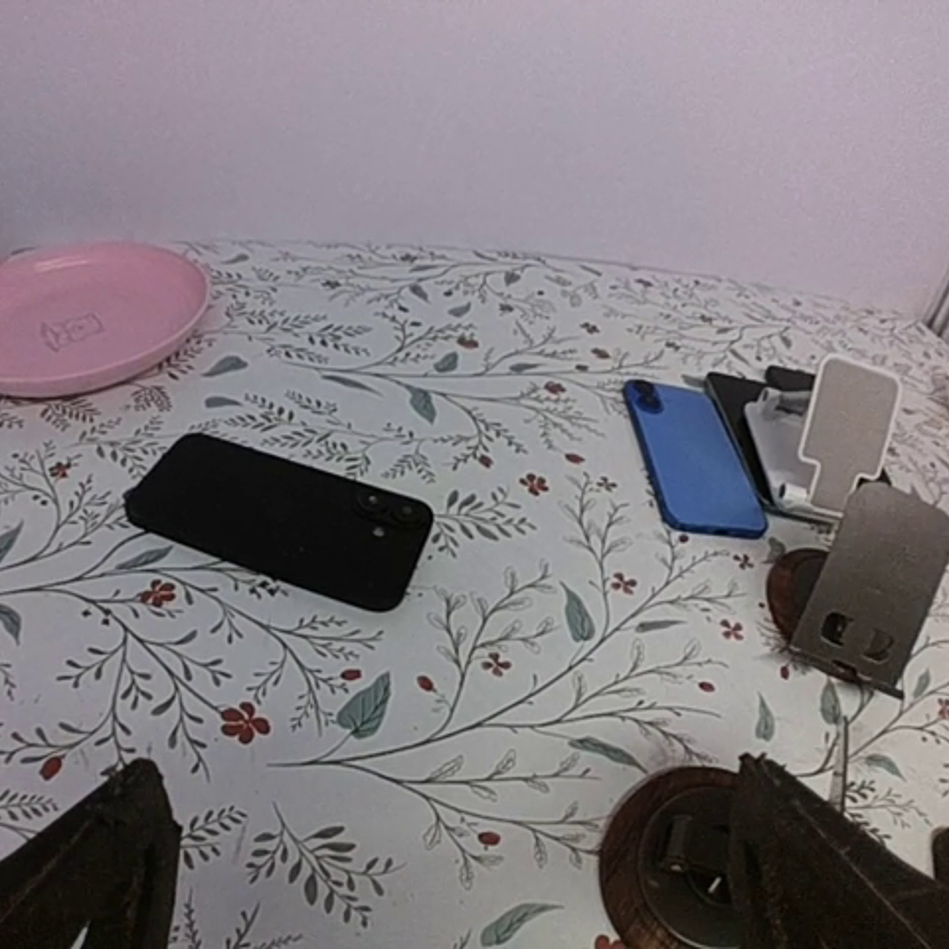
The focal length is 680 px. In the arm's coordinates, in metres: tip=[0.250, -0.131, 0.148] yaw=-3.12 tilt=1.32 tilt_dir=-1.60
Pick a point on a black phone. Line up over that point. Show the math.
Black phone: at (331, 534)
Going straight down, the gripper lands at: (374, 945)
Error right in the picture ≈ -0.032 m
Error up in the picture ≈ 0.182 m
Picture right, in the arm's axes = (cos(yaw), sin(yaw)) = (cos(-3.12), sin(-3.12)) = (-1.000, -0.022)
Picture up, in the arm's axes = (-sin(yaw), cos(yaw)) = (0.022, -1.000)
Move = error right × picture right + error up × picture up = -0.032 × (-1.000, -0.022) + 0.182 × (0.022, -1.000) = (0.036, -0.181) m
Target = tip + move = (0.250, -0.131) + (0.036, -0.181) = (0.286, -0.312) m
Distance to move = √(0.036² + (-0.181)²) = 0.185 m
Lined up before the move (within 0.02 m)? 0.185 ≥ 0.02, so no
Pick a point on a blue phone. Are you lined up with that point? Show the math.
Blue phone: at (704, 493)
Going straight down, the gripper lands at: (374, 945)
Error right in the picture ≈ 0.181 m
Error up in the picture ≈ 0.247 m
Picture right, in the arm's axes = (cos(yaw), sin(yaw)) = (cos(-3.12), sin(-3.12)) = (-1.000, -0.022)
Picture up, in the arm's axes = (-sin(yaw), cos(yaw)) = (0.022, -1.000)
Move = error right × picture right + error up × picture up = 0.181 × (-1.000, -0.022) + 0.247 × (0.022, -1.000) = (-0.176, -0.251) m
Target = tip + move = (0.250, -0.131) + (-0.176, -0.251) = (0.074, -0.382) m
Distance to move = √((-0.176)² + (-0.251)²) = 0.307 m
Lined up (within 0.02 m)? 0.307 ≥ 0.02, so no
